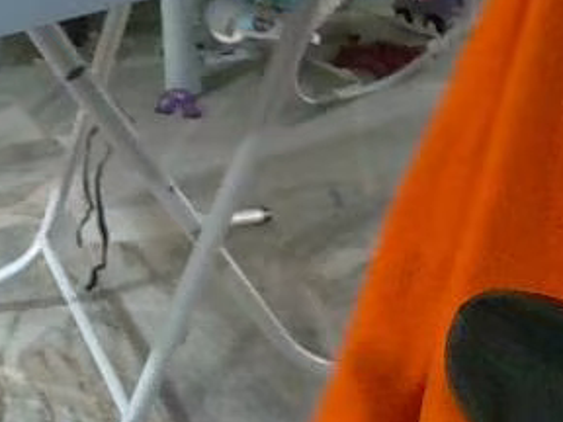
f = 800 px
| closer to viewer the point at <470, 323> vs the point at <38, 376> | point at <470, 323> |
| nearer of the point at <126, 364> and the point at <477, 413> | point at <477, 413> |
| lens-to-point at <88, 370> distance (inches) | 43.6 |
| camera range to the point at <282, 358> (inches) | 44.7 |
| the point at <69, 323> camera depth (inches) | 46.7 |
| true distance the point at <38, 376> to the point at <477, 413> (inches) | 42.8 |
